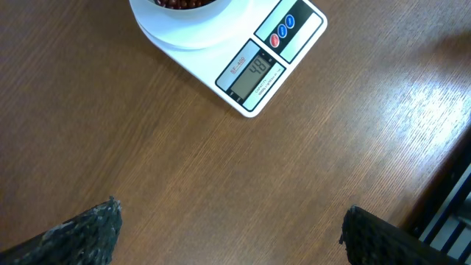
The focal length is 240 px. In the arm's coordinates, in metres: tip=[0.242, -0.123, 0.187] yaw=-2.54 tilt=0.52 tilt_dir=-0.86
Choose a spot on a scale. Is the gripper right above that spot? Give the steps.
Scale: pixel (239, 41)
Spot straight below the gripper: (244, 171)
Offset right in the image ≈ -0.006 m
Offset up in the image ≈ 0.152 m
Image right, in the arm's axes = (cos(yaw), sin(yaw)) = (cos(-2.54), sin(-2.54)) = (-0.824, -0.566)
Image up, in the arm's axes = (-sin(yaw), cos(yaw)) = (0.566, -0.824)
Move = offset right · image right + offset up · image up = -0.006 · (-0.824, -0.566) + 0.152 · (0.566, -0.824) = (0.091, -0.122) m
New position = tip + move = (0.242, -0.123) + (0.091, -0.122) = (0.333, -0.245) m
Distance to move = √(0.091² + (-0.122)²) = 0.152 m
Lined up (within 0.02 m)? 0.152 ≥ 0.02, so no
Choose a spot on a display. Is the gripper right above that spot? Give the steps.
Display: pixel (259, 66)
Spot straight below the gripper: (244, 171)
Offset right in the image ≈ 0.017 m
Offset up in the image ≈ 0.124 m
Image right, in the arm's axes = (cos(yaw), sin(yaw)) = (cos(-2.54), sin(-2.54)) = (-0.824, -0.566)
Image up, in the arm's axes = (-sin(yaw), cos(yaw)) = (0.566, -0.824)
Move = offset right · image right + offset up · image up = 0.017 · (-0.824, -0.566) + 0.124 · (0.566, -0.824) = (0.056, -0.112) m
New position = tip + move = (0.242, -0.123) + (0.056, -0.112) = (0.298, -0.235) m
Distance to move = √(0.056² + (-0.112)²) = 0.125 m
Lined up (within 0.02 m)? 0.125 ≥ 0.02, so no
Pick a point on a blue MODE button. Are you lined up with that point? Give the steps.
Blue MODE button: pixel (290, 18)
Spot straight below the gripper: (244, 171)
Offset right in the image ≈ 0.053 m
Offset up in the image ≈ 0.180 m
Image right, in the arm's axes = (cos(yaw), sin(yaw)) = (cos(-2.54), sin(-2.54)) = (-0.824, -0.566)
Image up, in the arm's axes = (-sin(yaw), cos(yaw)) = (0.566, -0.824)
Move = offset right · image right + offset up · image up = 0.053 · (-0.824, -0.566) + 0.180 · (0.566, -0.824) = (0.058, -0.178) m
New position = tip + move = (0.242, -0.123) + (0.058, -0.178) = (0.300, -0.301) m
Distance to move = √(0.058² + (-0.178)²) = 0.187 m
Lined up (within 0.02 m)? 0.187 ≥ 0.02, so no
